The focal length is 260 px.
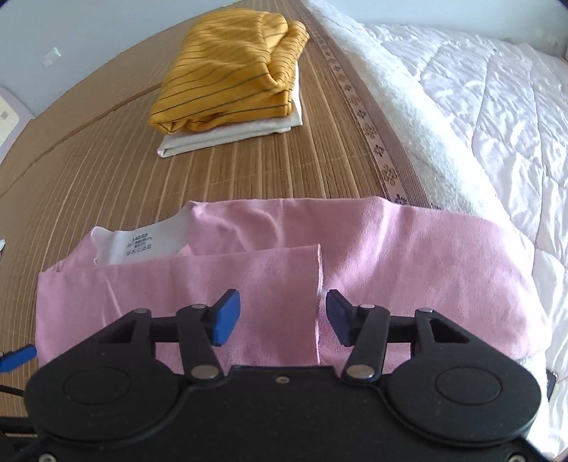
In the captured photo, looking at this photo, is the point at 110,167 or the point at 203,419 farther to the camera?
the point at 110,167

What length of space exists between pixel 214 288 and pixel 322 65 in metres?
0.353

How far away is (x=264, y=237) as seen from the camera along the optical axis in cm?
20.6

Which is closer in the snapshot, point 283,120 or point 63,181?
point 283,120

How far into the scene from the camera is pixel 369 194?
0.702ft

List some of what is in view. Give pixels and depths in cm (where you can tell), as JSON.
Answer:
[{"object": "white quilt", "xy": [497, 107]}, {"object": "folded white garment", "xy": [227, 137], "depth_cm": 28.5}, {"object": "white fleece blanket", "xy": [401, 107], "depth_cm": 26.1}]

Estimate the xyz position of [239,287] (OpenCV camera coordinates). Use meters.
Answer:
(-0.029, 0.042, 0.185)

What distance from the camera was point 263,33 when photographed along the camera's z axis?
0.254 meters

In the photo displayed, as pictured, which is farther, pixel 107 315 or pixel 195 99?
pixel 195 99

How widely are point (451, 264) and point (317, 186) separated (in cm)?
13.0

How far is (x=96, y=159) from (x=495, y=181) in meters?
0.813

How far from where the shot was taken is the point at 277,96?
245 millimetres

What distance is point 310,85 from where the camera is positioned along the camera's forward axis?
1.050 ft

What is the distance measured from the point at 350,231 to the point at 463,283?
3.71 inches

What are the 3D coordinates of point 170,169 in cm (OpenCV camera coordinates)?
(-13.2, -7.2, 29.2)

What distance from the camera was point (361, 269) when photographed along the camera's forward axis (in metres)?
0.177

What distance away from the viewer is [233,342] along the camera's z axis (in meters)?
0.169

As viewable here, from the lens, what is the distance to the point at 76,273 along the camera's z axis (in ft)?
0.772
